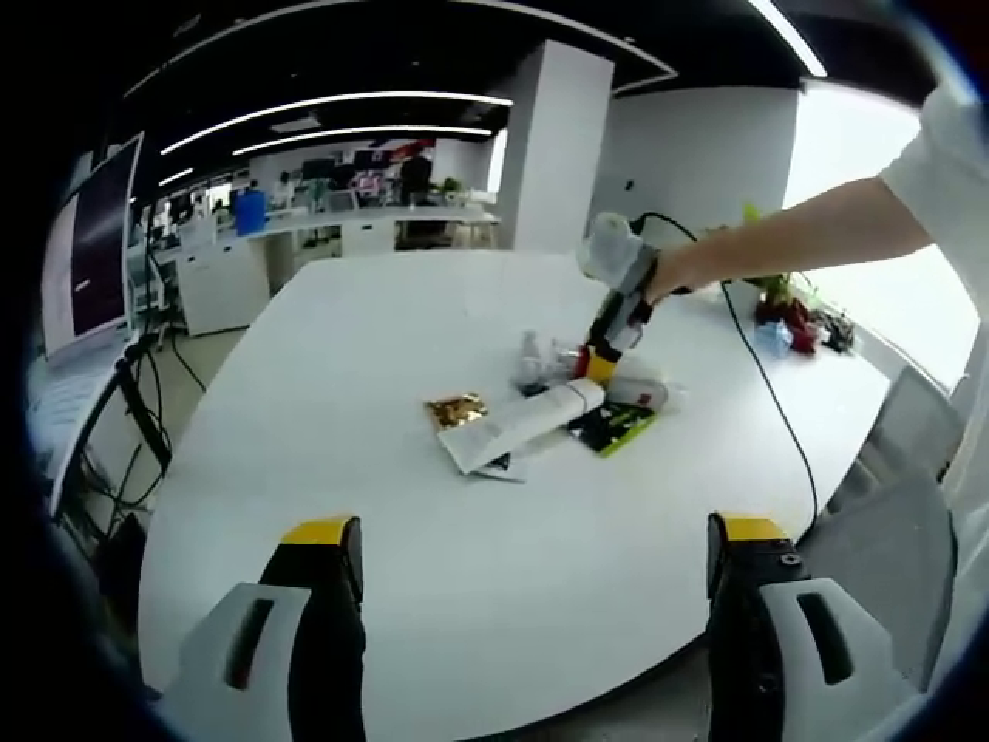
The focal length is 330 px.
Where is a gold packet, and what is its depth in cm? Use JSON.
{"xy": [465, 408], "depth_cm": 36.3}
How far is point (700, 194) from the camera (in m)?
2.13
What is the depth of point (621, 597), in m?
0.20
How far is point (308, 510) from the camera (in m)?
0.21
